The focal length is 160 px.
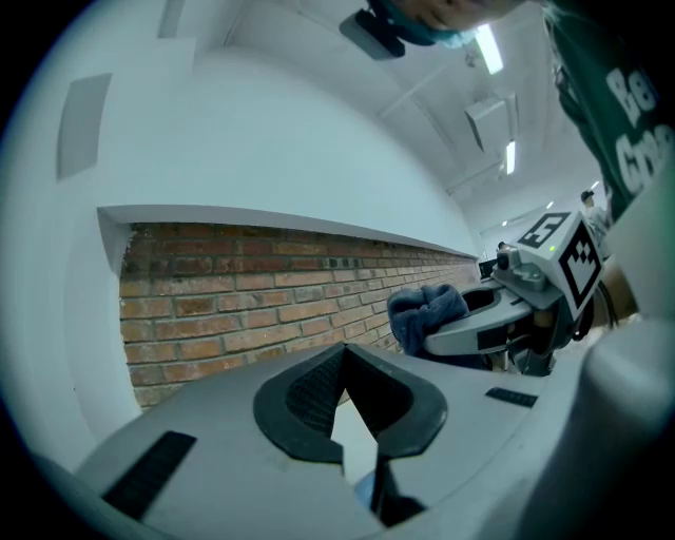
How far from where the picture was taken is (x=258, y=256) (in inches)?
20.20

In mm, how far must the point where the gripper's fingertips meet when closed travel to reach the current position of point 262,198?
460

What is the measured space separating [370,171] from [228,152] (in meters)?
0.74

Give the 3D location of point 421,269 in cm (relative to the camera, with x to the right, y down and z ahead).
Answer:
(65.7, 0.4, 120.0)

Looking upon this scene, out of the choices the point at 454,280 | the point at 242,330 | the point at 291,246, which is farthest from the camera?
the point at 454,280

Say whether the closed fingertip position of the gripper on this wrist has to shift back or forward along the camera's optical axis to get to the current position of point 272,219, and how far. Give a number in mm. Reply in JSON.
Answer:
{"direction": "forward", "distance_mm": 338}

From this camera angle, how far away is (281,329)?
494 mm

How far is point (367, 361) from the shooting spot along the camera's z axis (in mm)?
85

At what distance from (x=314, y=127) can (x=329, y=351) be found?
38.71 inches

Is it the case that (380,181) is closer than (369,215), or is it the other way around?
(369,215)

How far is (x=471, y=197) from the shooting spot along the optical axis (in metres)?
3.35

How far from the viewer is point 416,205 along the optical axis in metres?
1.13

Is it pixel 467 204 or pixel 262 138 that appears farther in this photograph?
pixel 467 204

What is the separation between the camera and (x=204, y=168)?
0.32m

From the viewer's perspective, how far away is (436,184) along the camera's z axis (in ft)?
6.89

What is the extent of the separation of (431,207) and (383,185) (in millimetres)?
859

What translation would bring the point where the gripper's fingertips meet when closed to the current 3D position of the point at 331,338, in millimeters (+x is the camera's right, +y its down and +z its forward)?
(-39, 217, 484)

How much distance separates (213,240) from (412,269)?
3.823 feet

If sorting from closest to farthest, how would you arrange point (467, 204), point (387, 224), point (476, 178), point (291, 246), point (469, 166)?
point (291, 246), point (387, 224), point (469, 166), point (476, 178), point (467, 204)

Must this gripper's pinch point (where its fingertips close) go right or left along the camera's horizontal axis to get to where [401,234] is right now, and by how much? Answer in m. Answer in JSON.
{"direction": "right", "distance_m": 0.331}

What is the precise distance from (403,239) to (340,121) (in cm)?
90.7

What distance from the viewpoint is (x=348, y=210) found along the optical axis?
621 mm

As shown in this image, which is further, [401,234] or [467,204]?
[467,204]

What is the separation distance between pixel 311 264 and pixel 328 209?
22.3 centimetres

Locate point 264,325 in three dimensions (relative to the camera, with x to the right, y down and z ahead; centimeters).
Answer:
(-24.0, 18.0, 46.6)

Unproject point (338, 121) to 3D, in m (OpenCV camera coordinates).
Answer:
(-0.010, -0.976, 0.834)

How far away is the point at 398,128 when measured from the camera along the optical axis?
1.69m
